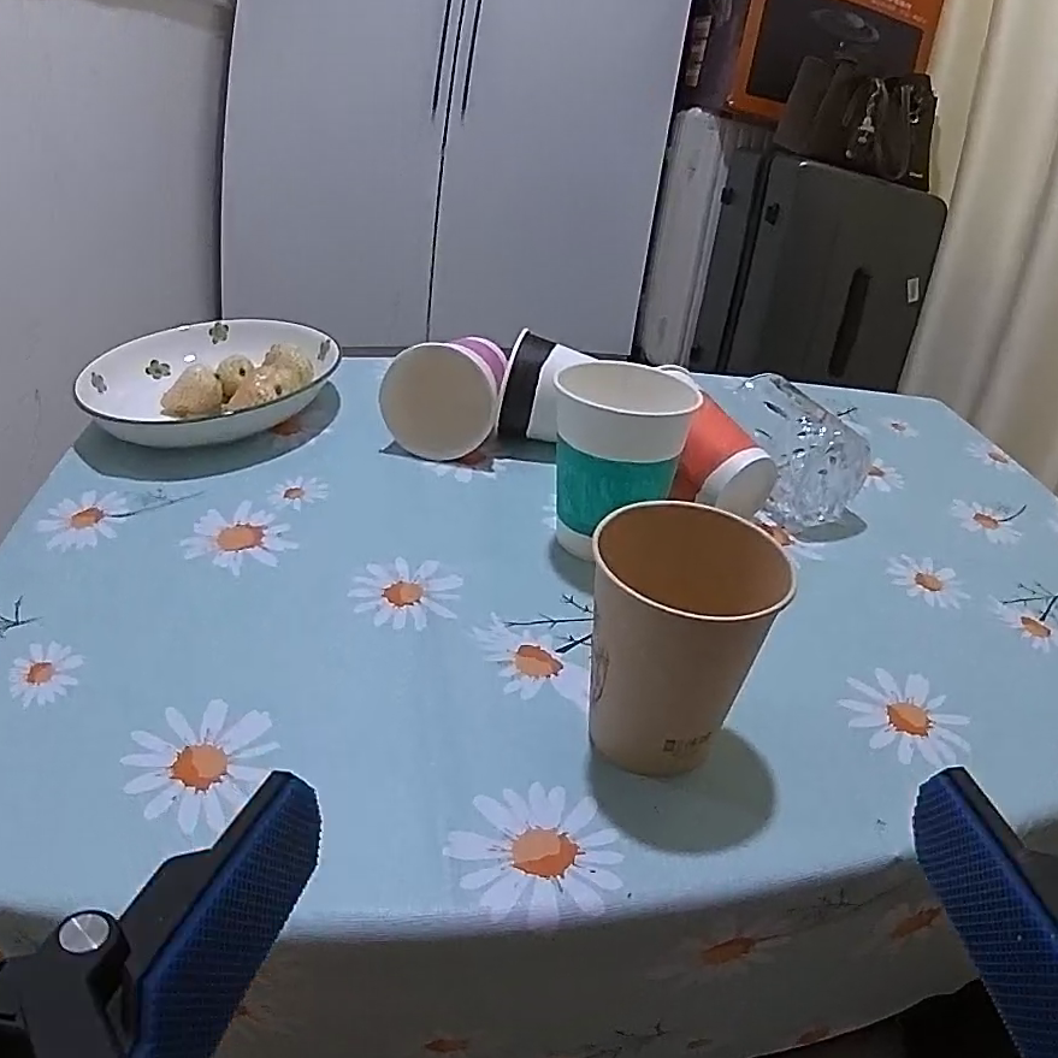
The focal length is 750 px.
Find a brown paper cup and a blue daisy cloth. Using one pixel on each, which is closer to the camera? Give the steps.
Brown paper cup: pixel (679, 648), depth: about 23.9 cm
Blue daisy cloth: pixel (330, 660), depth: about 30.7 cm
Depths: 23.9 < 30.7
Closer to the camera: brown paper cup
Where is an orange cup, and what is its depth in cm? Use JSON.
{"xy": [721, 467], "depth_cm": 41.5}
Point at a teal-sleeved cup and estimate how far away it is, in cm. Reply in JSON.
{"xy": [625, 473], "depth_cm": 36.3}
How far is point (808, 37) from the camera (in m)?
1.180
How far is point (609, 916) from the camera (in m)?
0.231
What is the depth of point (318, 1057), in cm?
24.6
